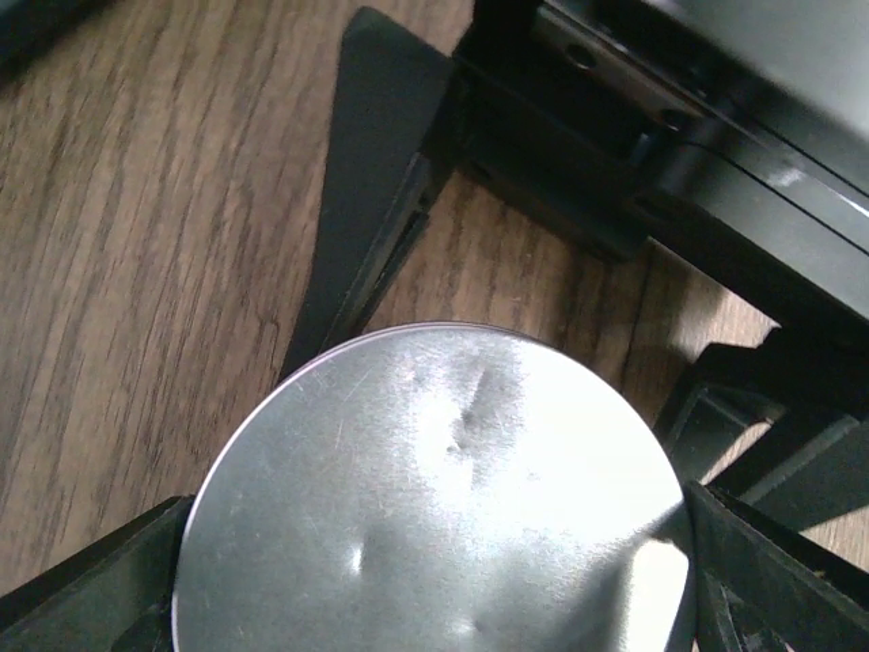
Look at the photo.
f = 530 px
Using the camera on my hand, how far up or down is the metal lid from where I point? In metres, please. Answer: up 0.013 m
